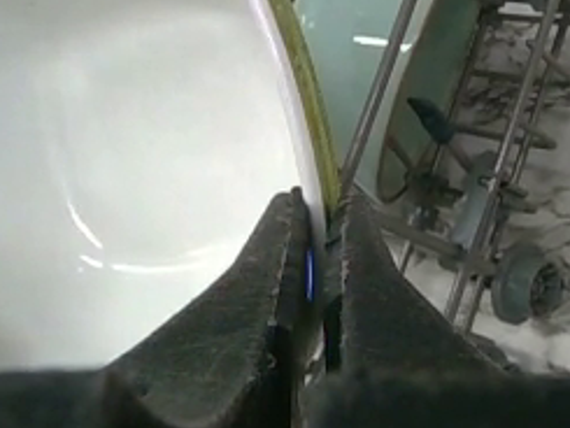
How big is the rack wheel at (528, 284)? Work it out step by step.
Real size ≈ 3.1 cm
Opposite edges: (528, 245), (528, 319)
Size in pixels = 319 − 245 = 74 px
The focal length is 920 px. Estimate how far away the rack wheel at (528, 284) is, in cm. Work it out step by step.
Distance from the camera = focal length × real size / size in pixels = 920 × 3.1 / 74 = 38.5 cm
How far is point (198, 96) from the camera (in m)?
0.182
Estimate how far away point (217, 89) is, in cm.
18.1
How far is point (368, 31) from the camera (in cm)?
34.7
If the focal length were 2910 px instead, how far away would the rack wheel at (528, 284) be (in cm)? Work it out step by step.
Distance from the camera = focal length × real size / size in pixels = 2910 × 3.1 / 74 = 121.9 cm
